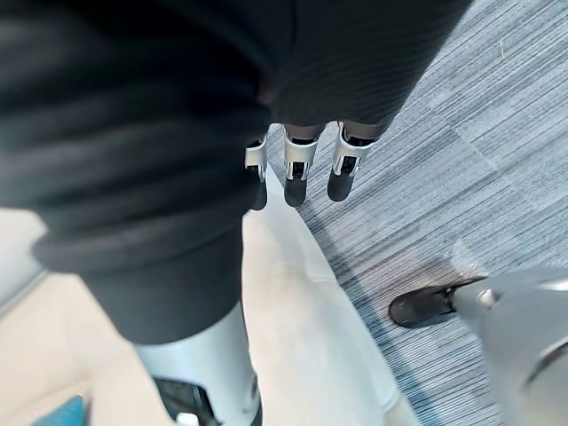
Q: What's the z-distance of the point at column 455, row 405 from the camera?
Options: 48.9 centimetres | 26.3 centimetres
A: 48.9 centimetres
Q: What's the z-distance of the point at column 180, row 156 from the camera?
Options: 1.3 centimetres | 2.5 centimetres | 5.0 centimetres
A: 5.0 centimetres
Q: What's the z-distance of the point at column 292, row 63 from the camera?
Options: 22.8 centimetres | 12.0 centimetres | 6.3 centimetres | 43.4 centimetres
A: 6.3 centimetres
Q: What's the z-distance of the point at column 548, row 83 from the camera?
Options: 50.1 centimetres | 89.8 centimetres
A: 50.1 centimetres
